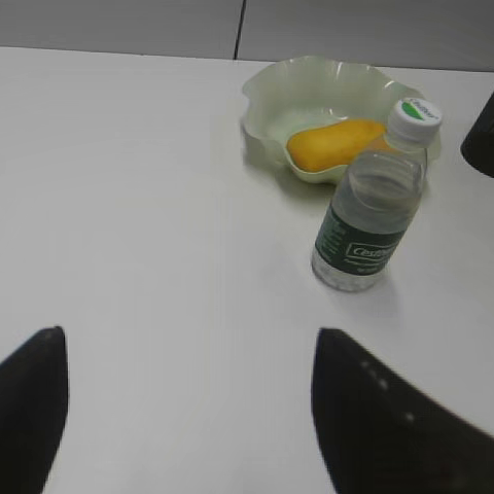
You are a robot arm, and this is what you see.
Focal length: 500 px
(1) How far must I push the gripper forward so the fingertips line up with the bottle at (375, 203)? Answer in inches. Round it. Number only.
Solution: 10
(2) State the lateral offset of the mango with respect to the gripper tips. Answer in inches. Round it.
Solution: right by 5
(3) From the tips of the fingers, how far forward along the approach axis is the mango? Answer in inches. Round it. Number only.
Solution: 16
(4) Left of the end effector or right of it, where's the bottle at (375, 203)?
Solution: right
